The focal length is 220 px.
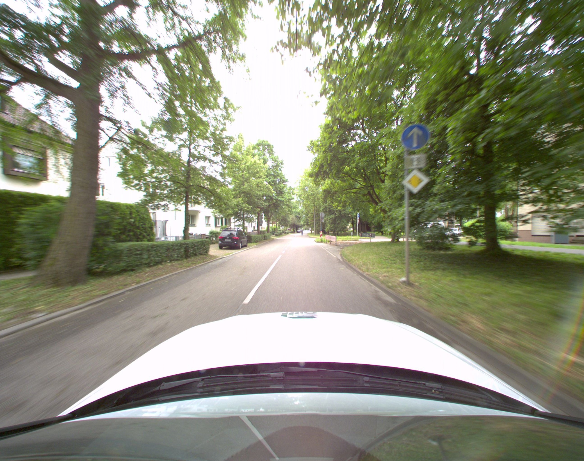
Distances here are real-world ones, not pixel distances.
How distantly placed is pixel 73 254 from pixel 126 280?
1.45 m

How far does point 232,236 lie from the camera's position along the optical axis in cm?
1775

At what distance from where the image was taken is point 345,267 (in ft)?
28.9

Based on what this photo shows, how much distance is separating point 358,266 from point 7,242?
470 inches

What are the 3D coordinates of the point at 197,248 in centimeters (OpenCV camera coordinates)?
(-513, 97, 1135)

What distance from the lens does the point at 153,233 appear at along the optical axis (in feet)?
46.2

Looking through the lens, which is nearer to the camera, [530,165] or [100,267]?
[530,165]

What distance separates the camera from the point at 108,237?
6.49m

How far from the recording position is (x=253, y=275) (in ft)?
24.4

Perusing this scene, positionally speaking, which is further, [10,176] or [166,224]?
[166,224]

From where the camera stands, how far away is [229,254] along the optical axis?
14.3 m

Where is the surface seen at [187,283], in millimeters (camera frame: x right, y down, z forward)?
(-3214, 1585, 6445)

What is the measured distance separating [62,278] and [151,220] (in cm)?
1019

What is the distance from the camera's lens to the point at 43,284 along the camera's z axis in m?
4.68

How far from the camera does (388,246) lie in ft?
47.4

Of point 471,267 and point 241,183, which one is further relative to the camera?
point 241,183

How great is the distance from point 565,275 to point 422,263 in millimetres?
3087

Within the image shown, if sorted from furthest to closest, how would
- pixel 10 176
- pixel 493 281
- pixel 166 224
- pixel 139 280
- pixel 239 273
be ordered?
pixel 166 224, pixel 10 176, pixel 239 273, pixel 139 280, pixel 493 281

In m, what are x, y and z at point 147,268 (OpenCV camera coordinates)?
(-5.18, 1.35, 7.60)

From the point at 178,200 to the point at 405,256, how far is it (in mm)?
12578

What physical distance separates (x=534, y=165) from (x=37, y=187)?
21419 mm

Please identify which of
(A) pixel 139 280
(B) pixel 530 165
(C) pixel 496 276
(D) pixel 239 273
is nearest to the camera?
(B) pixel 530 165

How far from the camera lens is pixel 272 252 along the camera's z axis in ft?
50.3
